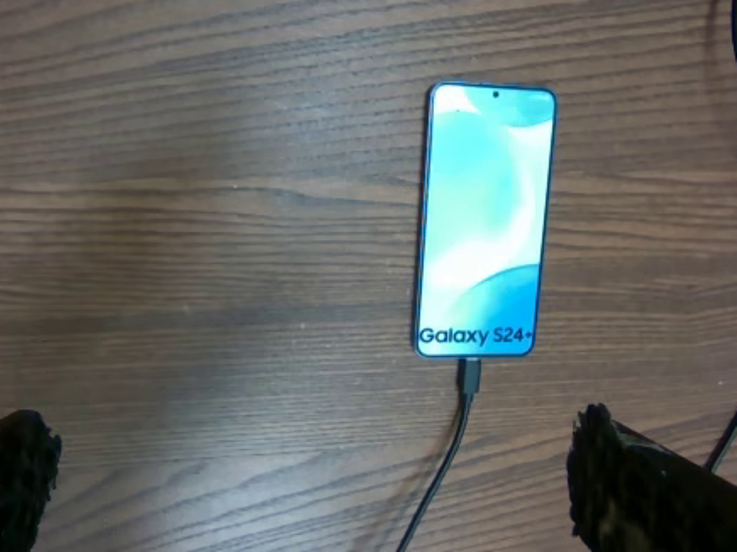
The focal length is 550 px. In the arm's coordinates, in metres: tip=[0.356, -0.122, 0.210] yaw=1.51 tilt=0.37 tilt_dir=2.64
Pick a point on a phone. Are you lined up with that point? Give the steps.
Phone: at (490, 119)
Spot straight below the gripper: (254, 261)
Gap right in the picture ≈ 0.130 m
Gap up in the picture ≈ 0.080 m
Picture right, in the arm's axes = (cos(yaw), sin(yaw)) = (cos(1.51), sin(1.51)) = (0.061, 0.998)
Picture up, in the arm's axes = (-sin(yaw), cos(yaw)) = (-0.998, 0.061)
Move = gap right × picture right + gap up × picture up = 0.130 × (0.061, 0.998) + 0.080 × (-0.998, 0.061) = (-0.072, 0.135) m
New position = tip + move = (0.356, -0.122) + (-0.072, 0.135) = (0.284, 0.013) m
Length of the move = √((-0.072)² + 0.135²) = 0.153 m
Lined up (within 0.02 m)? 0.153 ≥ 0.02, so no
